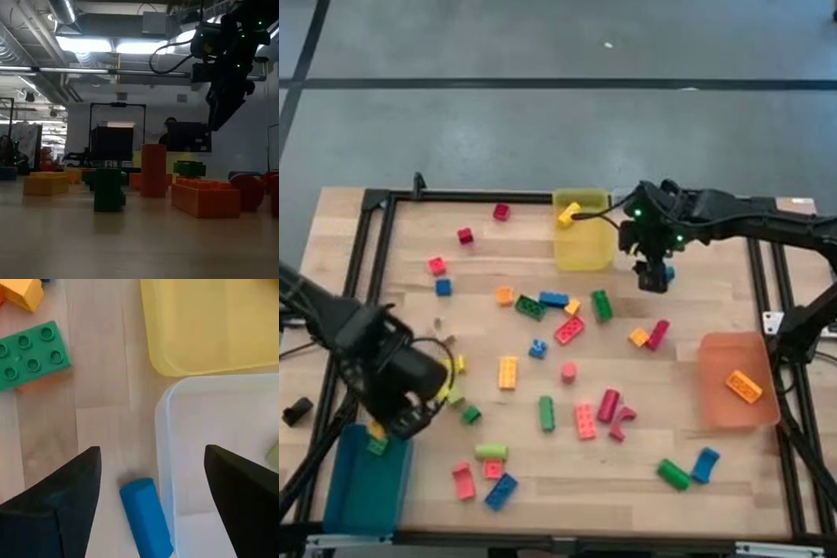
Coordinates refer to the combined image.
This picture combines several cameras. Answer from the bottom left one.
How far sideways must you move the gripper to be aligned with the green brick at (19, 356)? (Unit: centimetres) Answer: Left by 8.4 cm
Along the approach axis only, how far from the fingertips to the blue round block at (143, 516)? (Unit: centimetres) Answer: Around 6.2 cm
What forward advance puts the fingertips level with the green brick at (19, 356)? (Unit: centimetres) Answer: Around 7.8 cm
